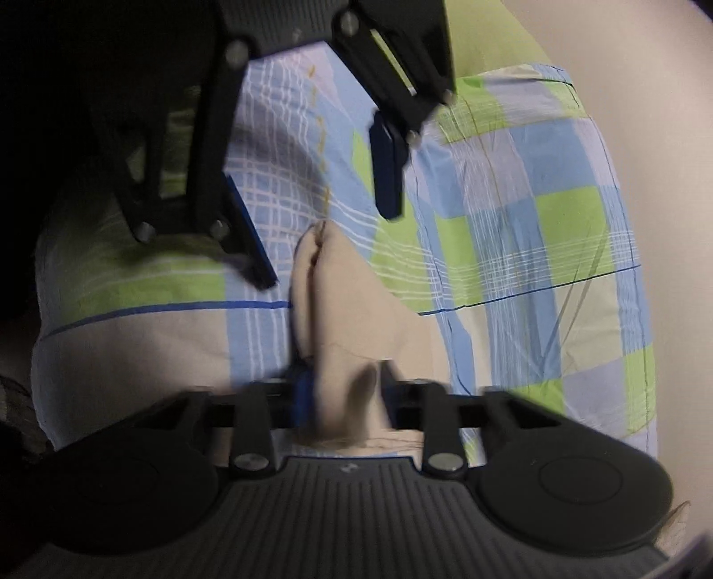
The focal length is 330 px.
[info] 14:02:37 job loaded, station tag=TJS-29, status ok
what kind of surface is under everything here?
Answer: a blue, green and white checkered sheet
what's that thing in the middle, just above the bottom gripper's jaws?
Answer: a bunched-up beige cloth
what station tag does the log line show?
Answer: the station tag in the log is TJS-29.
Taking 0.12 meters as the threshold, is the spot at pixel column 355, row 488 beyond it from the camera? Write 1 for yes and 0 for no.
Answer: 0
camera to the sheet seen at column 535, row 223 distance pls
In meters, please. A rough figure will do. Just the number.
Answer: 0.53
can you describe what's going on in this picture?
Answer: a black gripper at the bottom of the view is up against a bunched piece of beige cloth, and another black gripper reaches in from the upper left. the cloth is on a checkered sheet in blue, green and pale colors, with a plain light wall off to the right.
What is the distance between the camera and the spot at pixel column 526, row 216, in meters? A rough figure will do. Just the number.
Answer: 0.53
